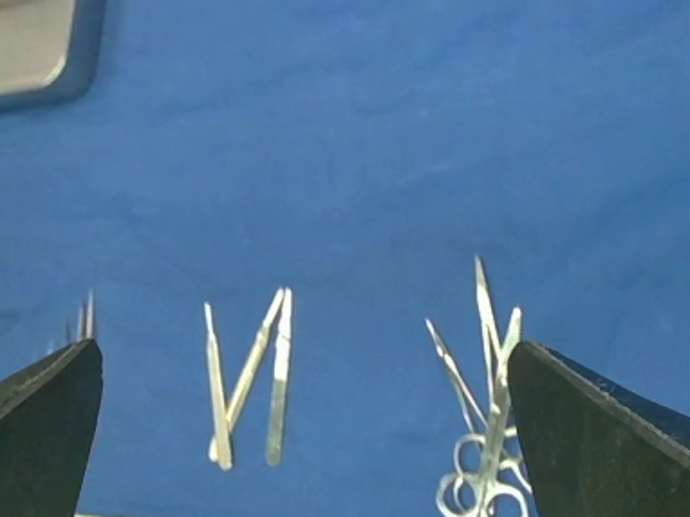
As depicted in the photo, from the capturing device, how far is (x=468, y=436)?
449 mm

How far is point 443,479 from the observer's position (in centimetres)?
44.9

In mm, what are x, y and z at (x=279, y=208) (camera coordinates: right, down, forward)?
(-50, -37, 538)

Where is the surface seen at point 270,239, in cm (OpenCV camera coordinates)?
(-5.7, -1.4, 53.5)

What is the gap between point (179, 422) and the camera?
0.534m

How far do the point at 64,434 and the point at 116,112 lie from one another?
54.5cm

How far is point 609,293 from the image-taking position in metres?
0.436

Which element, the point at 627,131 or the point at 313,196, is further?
the point at 313,196

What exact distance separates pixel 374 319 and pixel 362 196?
0.090 metres

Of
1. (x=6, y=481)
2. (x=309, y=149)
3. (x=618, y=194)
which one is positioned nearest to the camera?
(x=6, y=481)

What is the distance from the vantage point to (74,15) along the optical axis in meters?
0.616

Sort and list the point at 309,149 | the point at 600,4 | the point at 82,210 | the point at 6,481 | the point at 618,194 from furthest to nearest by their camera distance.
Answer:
the point at 82,210, the point at 309,149, the point at 600,4, the point at 618,194, the point at 6,481

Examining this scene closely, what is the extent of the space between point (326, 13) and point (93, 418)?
0.474 m

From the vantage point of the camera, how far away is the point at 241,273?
0.539 meters

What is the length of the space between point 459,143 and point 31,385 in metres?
0.415

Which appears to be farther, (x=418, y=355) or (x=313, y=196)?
(x=313, y=196)

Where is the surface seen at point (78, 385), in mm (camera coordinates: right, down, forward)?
(-51, 24, 132)

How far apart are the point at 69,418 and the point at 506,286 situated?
367 millimetres

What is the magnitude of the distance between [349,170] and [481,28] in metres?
0.135

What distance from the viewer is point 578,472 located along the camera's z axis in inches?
4.45

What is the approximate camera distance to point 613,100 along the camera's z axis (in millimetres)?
460

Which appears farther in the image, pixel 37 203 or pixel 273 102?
pixel 37 203

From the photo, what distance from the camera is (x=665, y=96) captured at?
0.449 metres
